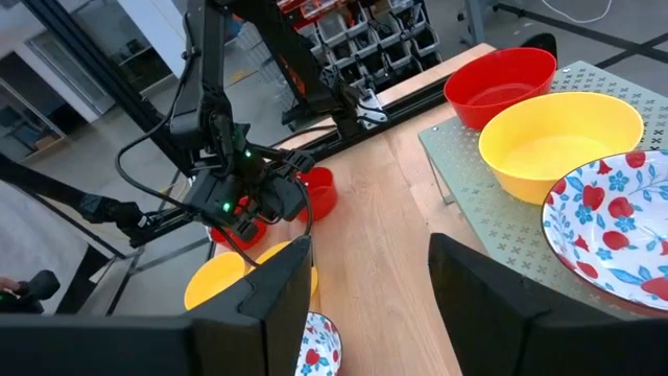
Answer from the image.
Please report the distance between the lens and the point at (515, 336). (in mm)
63
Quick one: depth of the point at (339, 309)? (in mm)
480
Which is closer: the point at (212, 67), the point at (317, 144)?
point at (212, 67)
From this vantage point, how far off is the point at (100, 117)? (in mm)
5136
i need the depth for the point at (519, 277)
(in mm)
75
